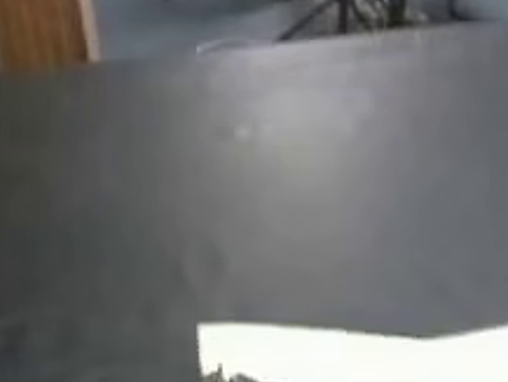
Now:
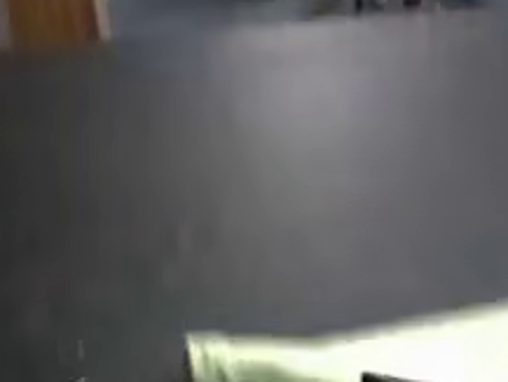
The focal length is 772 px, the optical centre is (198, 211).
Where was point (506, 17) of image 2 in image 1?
[501, 29]
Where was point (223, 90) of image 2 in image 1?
[221, 108]
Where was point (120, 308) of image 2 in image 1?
[127, 338]
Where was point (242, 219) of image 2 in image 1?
[247, 241]
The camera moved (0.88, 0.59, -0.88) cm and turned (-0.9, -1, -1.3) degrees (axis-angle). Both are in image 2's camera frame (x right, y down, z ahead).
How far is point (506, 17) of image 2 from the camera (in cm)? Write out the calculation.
Same point in image 1: (501, 29)
Lens distortion: small
Without the rotation = (501, 29) rotated by (0.9, 1, 1.3) degrees = (522, 22)
Disparity in x = 522 - 506 = 16 px
Pixels from centre = 522 - 198 = 324 px
Depth = (focal length × move right - pixels from centre × move ahead) / disparity = (772 × 0.88 - 324 × (-0.88)) / 16 = (679.36 - (-285.12)) / 16 = 964.48 / 16 = 60.3 cm
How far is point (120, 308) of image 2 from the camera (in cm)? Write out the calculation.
Same point in image 1: (127, 338)
Lens distortion: small
Without the rotation = (127, 338) rotated by (0.9, 1, 1.3) degrees = (138, 324)
Disparity in x = 138 - 120 = 18 px
Pixels from centre = 138 - 198 = -60 px
Depth = (focal length × move right - pixels from centre × move ahead) / disparity = (772 × 0.88 - (-60) × (-0.88)) / 18 = (679.36 - 52.8) / 18 = 626.56 / 18 = 34.8 cm
